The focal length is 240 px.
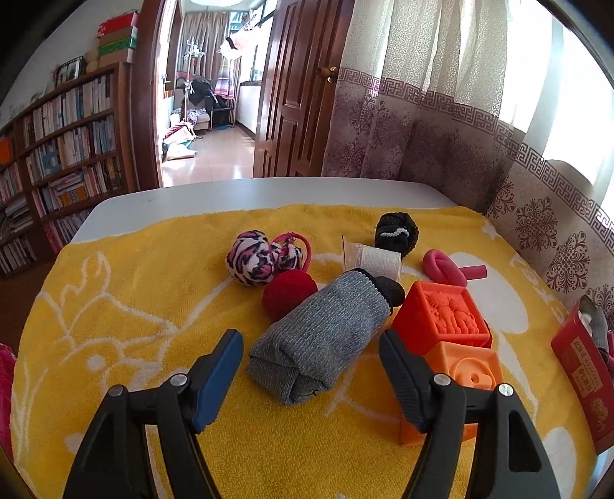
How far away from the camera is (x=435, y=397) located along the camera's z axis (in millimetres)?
66

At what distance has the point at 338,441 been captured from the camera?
116 millimetres

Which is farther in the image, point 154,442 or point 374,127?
point 374,127

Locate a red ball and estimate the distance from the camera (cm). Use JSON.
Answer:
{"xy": [288, 292], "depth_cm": 16.3}

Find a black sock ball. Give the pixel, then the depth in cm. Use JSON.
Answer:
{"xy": [397, 231], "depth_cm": 23.0}

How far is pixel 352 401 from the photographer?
138 millimetres

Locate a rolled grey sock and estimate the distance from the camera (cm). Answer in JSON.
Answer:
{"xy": [320, 338], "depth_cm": 11.6}

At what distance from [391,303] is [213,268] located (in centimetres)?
16.0

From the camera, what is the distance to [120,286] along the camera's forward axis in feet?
0.561

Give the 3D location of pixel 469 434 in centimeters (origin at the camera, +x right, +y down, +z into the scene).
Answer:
(9.1, 9.4, 8.7)

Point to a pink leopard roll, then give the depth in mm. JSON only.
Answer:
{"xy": [250, 263], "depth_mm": 170}

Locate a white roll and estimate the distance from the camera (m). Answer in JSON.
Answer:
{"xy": [378, 261], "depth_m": 0.202}

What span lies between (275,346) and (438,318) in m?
0.107

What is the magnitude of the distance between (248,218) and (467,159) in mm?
493

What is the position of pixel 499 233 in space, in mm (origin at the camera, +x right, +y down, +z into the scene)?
(432, -85, 409)

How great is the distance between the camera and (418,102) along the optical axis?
0.427 metres

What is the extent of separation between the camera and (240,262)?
17.4 centimetres

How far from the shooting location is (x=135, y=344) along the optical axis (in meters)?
0.136

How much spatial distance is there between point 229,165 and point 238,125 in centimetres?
210.7

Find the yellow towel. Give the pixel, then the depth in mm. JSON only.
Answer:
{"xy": [127, 329], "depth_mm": 143}

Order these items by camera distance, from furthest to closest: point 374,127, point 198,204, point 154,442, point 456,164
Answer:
point 374,127, point 456,164, point 198,204, point 154,442

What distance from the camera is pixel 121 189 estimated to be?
98.3 cm

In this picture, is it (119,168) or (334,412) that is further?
(119,168)
